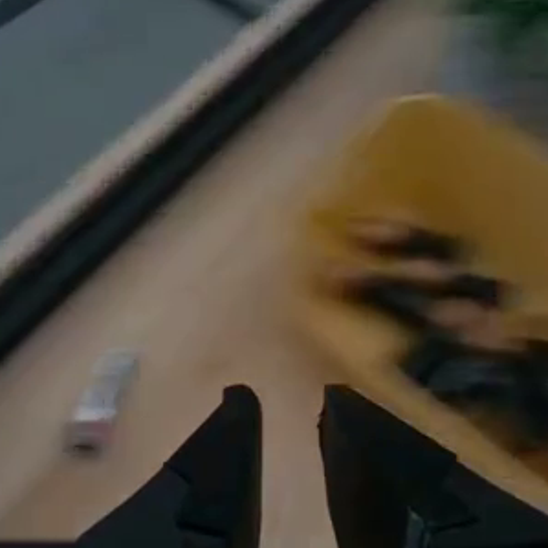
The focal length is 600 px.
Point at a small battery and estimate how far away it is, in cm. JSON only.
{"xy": [94, 418], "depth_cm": 22.3}
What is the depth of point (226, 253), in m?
0.259
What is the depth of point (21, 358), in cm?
23.0
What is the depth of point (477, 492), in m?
0.066
